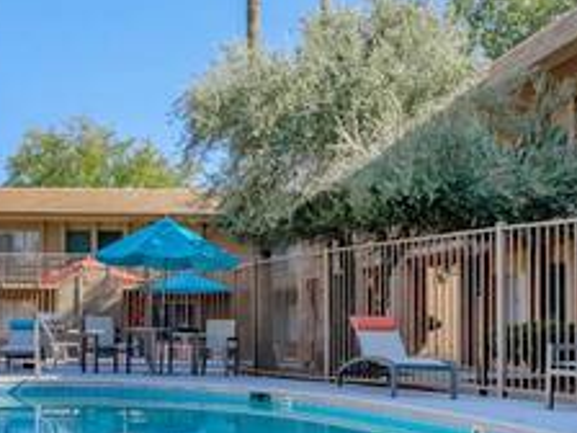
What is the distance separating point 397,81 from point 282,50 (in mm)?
2095

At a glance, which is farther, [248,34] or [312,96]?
[248,34]

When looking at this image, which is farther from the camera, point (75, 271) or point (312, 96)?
point (75, 271)

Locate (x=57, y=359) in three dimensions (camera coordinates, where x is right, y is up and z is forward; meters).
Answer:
(-4.68, -2.90, 18.47)

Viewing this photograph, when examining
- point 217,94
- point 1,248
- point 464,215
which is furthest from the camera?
point 1,248

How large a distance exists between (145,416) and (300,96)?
655cm

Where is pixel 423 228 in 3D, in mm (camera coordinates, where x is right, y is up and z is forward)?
(1877, -202, 14140)

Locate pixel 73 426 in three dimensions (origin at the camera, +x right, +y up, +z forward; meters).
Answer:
(-2.48, -2.44, 10.49)

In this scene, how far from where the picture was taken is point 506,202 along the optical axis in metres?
13.6

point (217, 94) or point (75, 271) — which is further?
point (75, 271)

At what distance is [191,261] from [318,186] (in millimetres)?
2328

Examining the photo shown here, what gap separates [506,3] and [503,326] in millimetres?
21549

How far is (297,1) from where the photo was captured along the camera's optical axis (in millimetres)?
19562

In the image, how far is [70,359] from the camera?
20.6 m

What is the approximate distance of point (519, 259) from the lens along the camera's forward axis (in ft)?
50.3

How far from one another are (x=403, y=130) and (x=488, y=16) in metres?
18.3

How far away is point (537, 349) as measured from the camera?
13056mm

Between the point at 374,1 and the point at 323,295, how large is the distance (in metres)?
5.40

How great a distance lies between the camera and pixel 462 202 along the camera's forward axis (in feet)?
44.4

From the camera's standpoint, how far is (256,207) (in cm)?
1612

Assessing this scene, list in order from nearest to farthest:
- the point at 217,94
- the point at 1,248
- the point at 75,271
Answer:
the point at 217,94 < the point at 75,271 < the point at 1,248

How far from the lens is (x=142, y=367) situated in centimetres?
1879

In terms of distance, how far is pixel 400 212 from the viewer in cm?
1379
